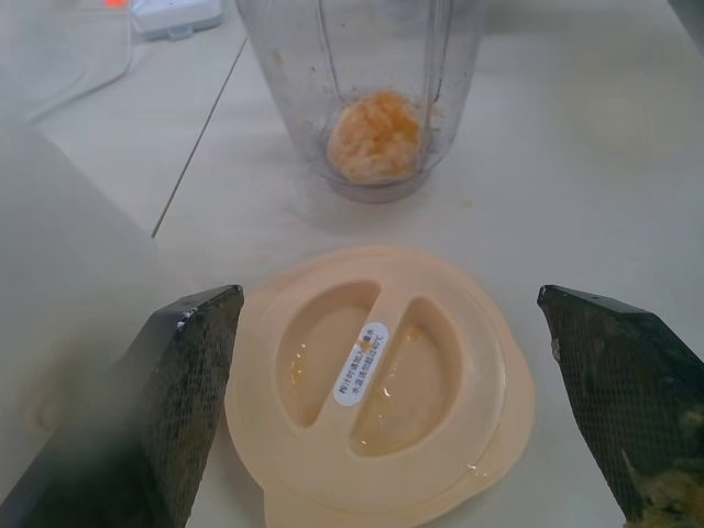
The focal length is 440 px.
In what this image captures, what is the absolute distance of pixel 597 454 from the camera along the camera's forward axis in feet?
0.25

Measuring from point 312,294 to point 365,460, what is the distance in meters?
0.08

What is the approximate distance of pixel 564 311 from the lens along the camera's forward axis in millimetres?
87

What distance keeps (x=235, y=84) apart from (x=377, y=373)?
298mm

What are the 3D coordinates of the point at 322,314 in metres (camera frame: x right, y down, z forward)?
(-0.012, 0.022, 0.205)

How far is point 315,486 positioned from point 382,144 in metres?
0.16

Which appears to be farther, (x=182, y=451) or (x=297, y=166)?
(x=297, y=166)

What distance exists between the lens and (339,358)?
0.637ft

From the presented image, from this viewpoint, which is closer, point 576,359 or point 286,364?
point 576,359

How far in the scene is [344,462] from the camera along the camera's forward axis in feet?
0.51

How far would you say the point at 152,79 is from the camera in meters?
0.39

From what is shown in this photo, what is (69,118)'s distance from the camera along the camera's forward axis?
36.7 cm

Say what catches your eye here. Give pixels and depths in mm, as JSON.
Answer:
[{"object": "flat round cream plastic lid", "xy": [380, 380], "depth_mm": 181}]

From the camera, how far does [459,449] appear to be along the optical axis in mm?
156

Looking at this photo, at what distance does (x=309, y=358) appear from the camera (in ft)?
0.64

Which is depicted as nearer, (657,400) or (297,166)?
(657,400)

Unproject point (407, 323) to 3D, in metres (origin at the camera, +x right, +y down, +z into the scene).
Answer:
(0.027, 0.026, 0.196)

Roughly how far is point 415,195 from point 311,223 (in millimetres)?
65
